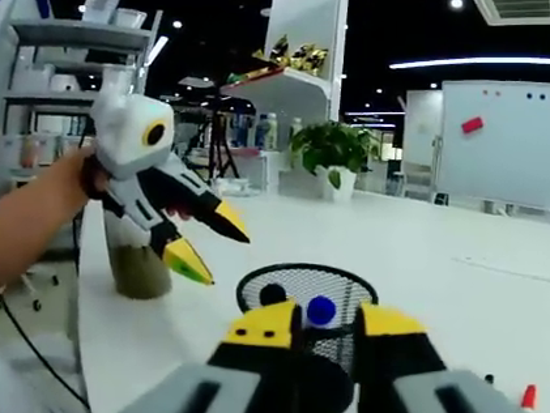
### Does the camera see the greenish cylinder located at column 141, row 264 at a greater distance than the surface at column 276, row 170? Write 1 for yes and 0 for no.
0

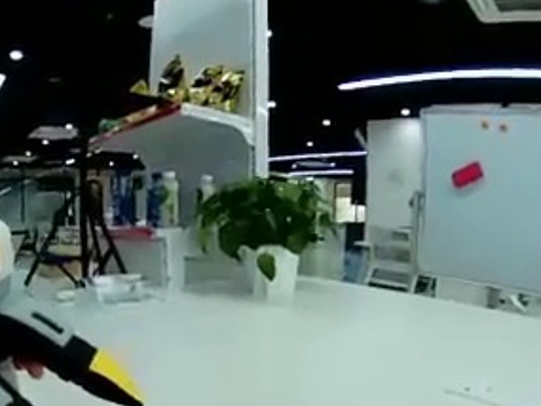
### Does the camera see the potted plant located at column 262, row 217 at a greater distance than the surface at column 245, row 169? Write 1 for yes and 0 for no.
0

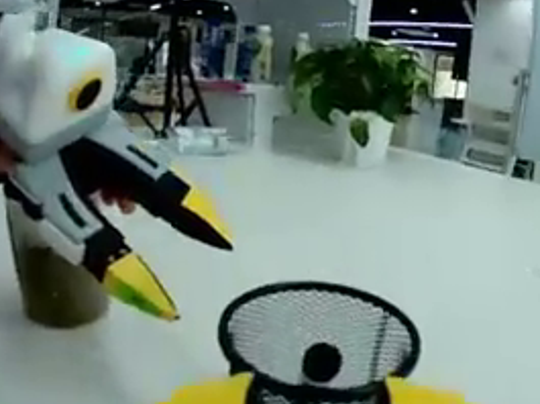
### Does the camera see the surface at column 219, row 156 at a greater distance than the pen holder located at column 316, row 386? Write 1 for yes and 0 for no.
1

